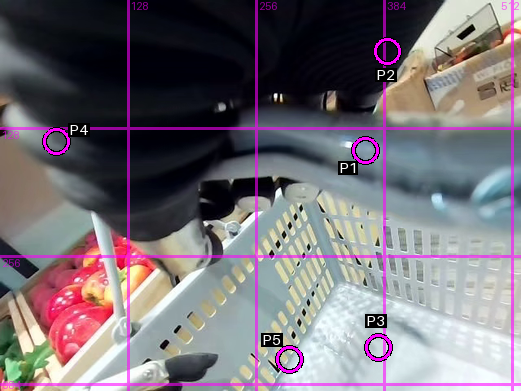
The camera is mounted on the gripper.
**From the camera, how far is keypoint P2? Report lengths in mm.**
That's 61 millimetres.

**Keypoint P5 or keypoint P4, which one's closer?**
keypoint P4

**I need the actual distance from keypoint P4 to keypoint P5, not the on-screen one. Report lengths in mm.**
About 319 millimetres, straight-line.

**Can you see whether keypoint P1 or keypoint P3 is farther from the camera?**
Keypoint P3 sits farther back.

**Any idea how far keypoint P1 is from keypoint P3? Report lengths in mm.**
That's roughly 284 millimetres.

